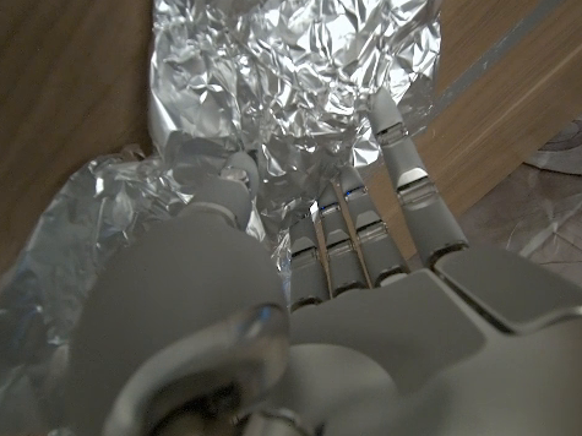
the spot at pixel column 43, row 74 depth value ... 11.5 cm
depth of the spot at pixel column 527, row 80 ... 26.9 cm
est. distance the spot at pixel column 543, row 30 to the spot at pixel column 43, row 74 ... 35.7 cm
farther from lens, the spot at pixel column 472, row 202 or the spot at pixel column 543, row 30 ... The spot at pixel column 472, row 202
